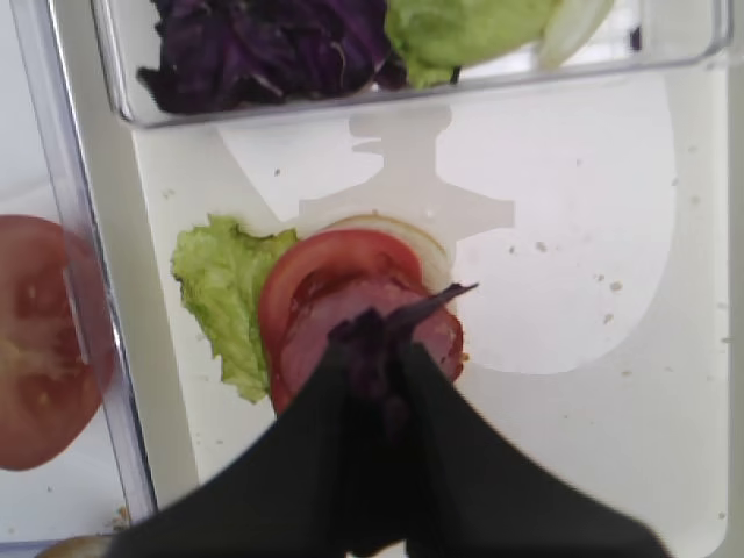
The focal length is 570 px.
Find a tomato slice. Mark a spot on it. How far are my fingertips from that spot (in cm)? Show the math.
Where the fingertips would meet: pixel (378, 383), depth ≈ 12.1 cm
Tomato slice: pixel (50, 394), depth ≈ 21.3 cm
Ahead = object depth − fingertip depth = 21.3 − 12.1 = 9.2 cm
Right of the fingertips ≈ -12.1 cm
Down from the fingertips ≈ 2.5 cm
Total distance = √(ahead² + right² + down²) = √(9.2² + (-12.1)² + 2.5²) = 15.4 cm
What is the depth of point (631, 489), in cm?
24.7
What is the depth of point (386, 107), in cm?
22.2
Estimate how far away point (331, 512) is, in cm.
6.3
